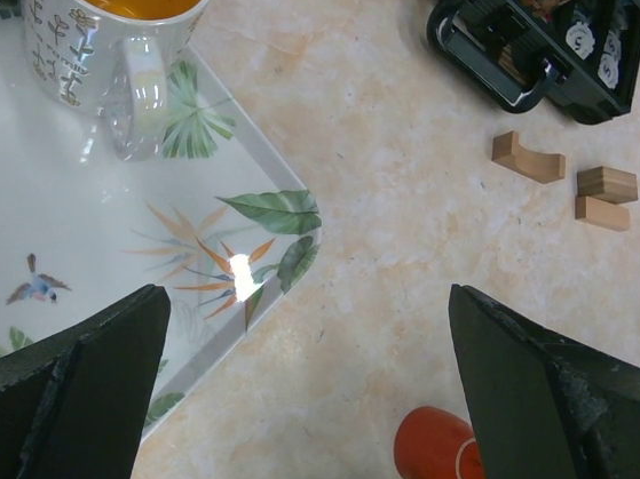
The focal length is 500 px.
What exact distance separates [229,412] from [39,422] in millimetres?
276

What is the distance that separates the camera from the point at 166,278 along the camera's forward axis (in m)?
0.325

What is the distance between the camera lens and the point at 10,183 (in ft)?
0.941

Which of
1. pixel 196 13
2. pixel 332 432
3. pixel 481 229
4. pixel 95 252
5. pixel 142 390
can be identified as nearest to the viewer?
pixel 142 390

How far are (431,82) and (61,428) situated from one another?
17.57 inches

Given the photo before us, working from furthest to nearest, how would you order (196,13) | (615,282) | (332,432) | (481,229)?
(615,282) > (481,229) > (332,432) > (196,13)

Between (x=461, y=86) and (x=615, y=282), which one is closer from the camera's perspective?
(x=461, y=86)

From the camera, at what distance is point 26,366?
0.084 meters

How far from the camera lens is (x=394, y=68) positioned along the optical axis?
447 millimetres

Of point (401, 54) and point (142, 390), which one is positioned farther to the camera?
point (401, 54)

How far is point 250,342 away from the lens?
35.1 cm

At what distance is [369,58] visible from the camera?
435 mm

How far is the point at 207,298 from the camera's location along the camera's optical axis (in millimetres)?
336

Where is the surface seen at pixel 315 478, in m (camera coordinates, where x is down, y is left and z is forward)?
(0.174, 0.004, 0.360)

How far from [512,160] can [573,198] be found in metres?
0.110

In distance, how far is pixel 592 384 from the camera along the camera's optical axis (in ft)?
0.255

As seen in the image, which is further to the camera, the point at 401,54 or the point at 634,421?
the point at 401,54

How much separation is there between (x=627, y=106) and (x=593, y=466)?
1.783 feet

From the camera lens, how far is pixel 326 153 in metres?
0.401

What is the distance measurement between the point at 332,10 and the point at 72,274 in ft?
0.984

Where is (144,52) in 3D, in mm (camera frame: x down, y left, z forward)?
(-87, 81, 225)

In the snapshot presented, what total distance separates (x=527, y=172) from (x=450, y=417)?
0.839 ft

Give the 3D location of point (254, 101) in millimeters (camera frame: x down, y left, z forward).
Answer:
(-106, 50, 377)
